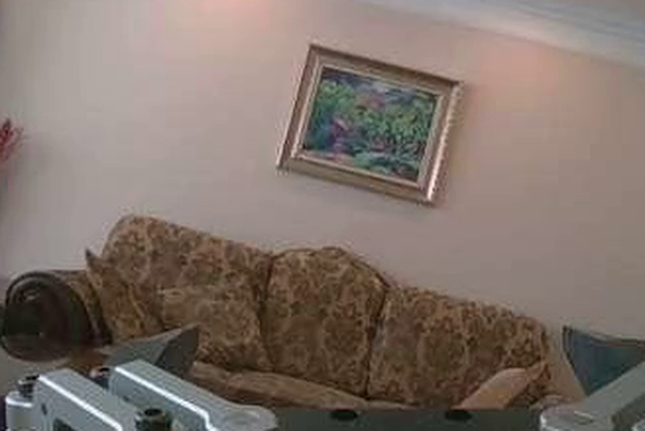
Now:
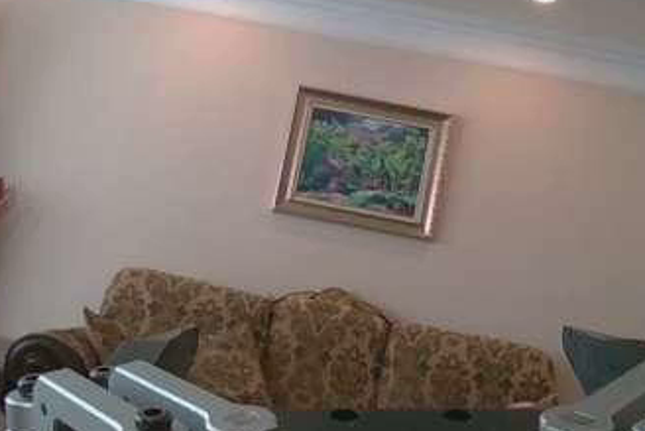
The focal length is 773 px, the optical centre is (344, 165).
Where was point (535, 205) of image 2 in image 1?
[539, 176]
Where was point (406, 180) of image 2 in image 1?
[411, 144]
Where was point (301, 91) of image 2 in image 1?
[312, 49]
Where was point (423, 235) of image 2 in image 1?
[425, 199]
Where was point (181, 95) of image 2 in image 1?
[192, 47]
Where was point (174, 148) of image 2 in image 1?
[182, 99]
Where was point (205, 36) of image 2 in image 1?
out of view
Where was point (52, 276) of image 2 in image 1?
[55, 219]
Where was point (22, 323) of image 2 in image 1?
[25, 260]
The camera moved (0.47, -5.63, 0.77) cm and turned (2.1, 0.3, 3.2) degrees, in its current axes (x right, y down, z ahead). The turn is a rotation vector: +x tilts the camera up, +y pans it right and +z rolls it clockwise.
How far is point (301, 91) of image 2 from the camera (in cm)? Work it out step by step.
Same point in image 1: (312, 49)
Lens distortion: small
With the camera's turn undone = (312, 49) rotated by (-2.1, -0.3, -3.2) degrees = (302, 80)
Shift in y = 80 - 91 = -11 px
Pixels from centre = 80 - 165 = -85 px
Depth = (focal length * move down - pixels from centre * move ahead) / shift = (773 * (-5.63) - (-85) * 0.77) / (-11) = (-4351.99 - (-65.45)) / (-11) = -4286.54 / (-11) = 389.7 cm
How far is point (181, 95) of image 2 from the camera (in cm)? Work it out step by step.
Same point in image 1: (192, 47)
Lens distortion: small
With the camera's turn undone = (192, 47) rotated by (-2.1, -0.3, -3.2) degrees = (183, 84)
Shift in y = 84 - 95 = -11 px
Pixels from centre = 84 - 165 = -81 px
Depth = (focal length * move down - pixels from centre * move ahead) / shift = (773 * (-5.63) - (-81) * 0.77) / (-11) = (-4351.99 - (-62.37)) / (-11) = -4289.62 / (-11) = 390.0 cm
